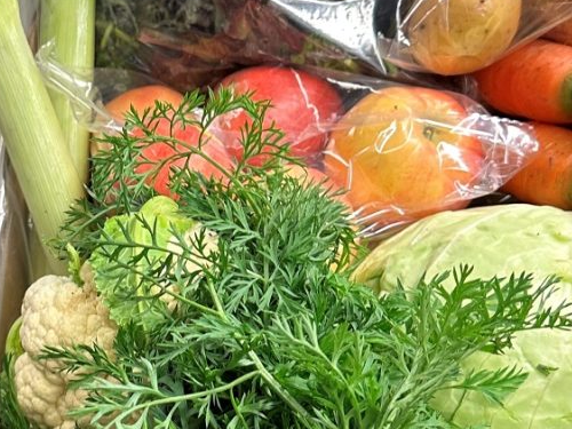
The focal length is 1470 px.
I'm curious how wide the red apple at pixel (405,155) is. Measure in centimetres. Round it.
around 7 centimetres
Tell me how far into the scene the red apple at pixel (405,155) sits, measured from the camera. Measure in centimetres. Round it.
around 75 centimetres
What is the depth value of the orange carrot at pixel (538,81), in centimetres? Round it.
around 76 centimetres
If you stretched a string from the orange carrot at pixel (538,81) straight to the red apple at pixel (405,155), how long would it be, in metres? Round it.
around 0.08 metres
